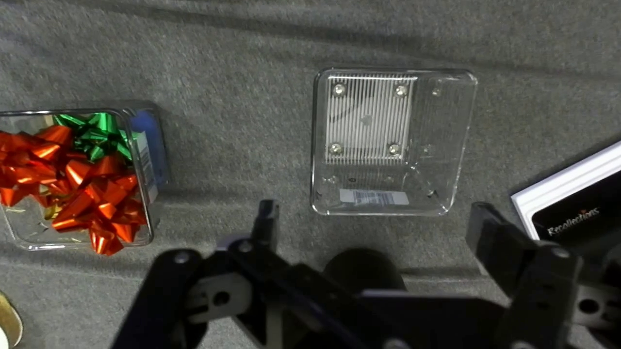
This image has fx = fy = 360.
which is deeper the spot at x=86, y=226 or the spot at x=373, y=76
the spot at x=373, y=76
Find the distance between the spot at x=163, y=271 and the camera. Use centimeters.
approx. 10.1 centimetres
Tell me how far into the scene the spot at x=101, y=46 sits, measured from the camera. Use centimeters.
approx. 27.6 centimetres
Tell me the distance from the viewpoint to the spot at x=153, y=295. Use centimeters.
approx. 9.1 centimetres
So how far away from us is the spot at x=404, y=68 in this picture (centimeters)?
approx. 28.8 centimetres
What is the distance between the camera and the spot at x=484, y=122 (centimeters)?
approx. 30.9 centimetres
